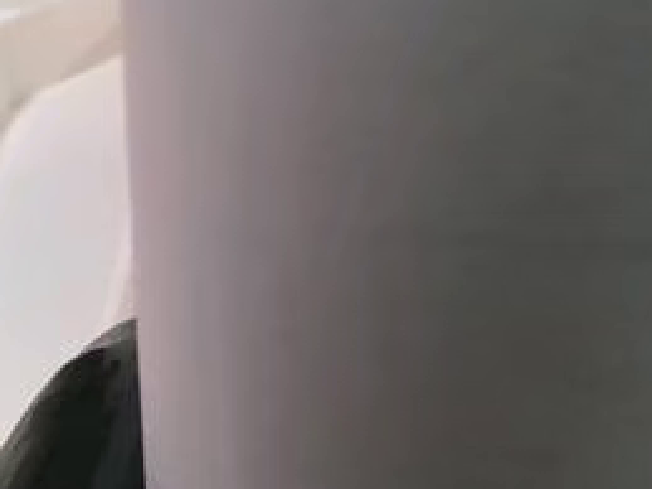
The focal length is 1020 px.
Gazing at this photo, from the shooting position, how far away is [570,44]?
0.137 ft

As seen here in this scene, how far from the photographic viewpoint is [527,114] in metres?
0.044

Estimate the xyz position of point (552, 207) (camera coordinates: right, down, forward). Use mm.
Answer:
(10, -2, 46)

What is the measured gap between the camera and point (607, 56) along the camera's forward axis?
42 millimetres

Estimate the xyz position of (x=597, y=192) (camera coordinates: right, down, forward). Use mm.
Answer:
(12, -2, 45)

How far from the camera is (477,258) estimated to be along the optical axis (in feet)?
0.156

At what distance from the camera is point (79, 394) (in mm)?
70

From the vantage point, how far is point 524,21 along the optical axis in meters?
0.042

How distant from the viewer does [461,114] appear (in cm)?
4.4

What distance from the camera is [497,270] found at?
0.156 feet

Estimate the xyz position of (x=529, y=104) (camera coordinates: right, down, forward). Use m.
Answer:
(0.009, -0.006, 0.043)

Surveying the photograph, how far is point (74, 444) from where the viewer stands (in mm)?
65
